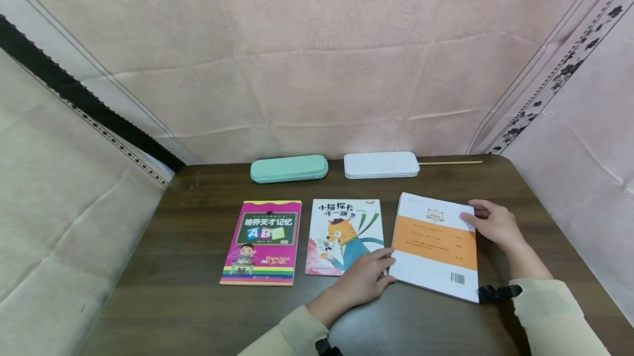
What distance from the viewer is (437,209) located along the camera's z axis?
1.879 ft

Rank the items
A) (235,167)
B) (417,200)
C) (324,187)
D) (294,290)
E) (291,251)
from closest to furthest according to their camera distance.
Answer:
1. (294,290)
2. (291,251)
3. (417,200)
4. (324,187)
5. (235,167)

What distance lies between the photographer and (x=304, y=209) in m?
0.608

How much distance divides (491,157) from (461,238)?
1.106 feet

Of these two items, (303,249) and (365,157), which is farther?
(365,157)

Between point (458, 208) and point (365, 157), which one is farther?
point (365, 157)

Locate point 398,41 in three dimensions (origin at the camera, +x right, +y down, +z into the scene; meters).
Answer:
(0.138, -0.263, 0.409)

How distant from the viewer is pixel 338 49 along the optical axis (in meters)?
0.424

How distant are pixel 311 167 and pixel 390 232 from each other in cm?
27.6

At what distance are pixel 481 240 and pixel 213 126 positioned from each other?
70.1 centimetres

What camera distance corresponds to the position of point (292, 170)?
65.7cm

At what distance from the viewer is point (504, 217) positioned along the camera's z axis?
1.544 feet

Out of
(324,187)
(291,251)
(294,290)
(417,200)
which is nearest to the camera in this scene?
(294,290)

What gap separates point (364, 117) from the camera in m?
0.570

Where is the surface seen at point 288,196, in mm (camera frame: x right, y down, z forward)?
(-82, 54, 634)

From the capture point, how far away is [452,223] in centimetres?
54.8

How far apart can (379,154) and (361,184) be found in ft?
0.390

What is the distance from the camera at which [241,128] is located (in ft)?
1.981

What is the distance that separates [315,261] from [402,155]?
1.329 feet

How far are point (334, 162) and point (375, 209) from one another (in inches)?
8.05

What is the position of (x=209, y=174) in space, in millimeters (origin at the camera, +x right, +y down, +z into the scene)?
(-339, -12, 729)

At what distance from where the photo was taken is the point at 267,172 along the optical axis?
2.162 ft

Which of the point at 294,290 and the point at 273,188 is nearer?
the point at 294,290
